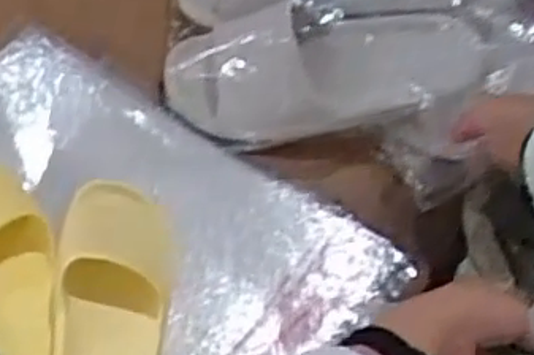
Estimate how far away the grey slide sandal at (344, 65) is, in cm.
89.2
